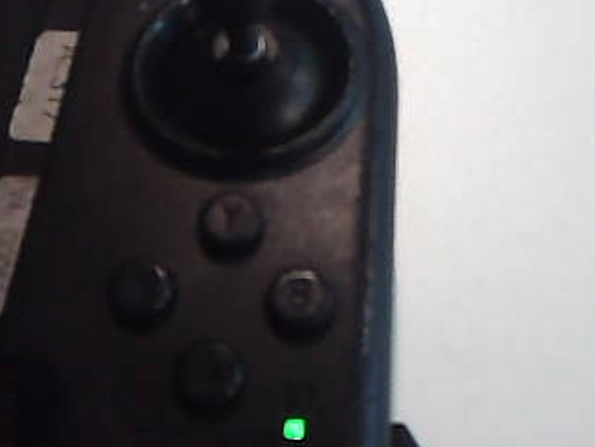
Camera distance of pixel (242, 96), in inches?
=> ~3.8 inches.
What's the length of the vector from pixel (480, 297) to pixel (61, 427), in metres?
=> ~0.079 metres.
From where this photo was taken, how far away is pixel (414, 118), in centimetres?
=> ~15.7 centimetres.
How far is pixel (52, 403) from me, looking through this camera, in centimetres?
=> ~9.0 centimetres.
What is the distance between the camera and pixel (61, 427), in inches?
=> ~3.5 inches.
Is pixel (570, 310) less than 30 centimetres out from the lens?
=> Yes.
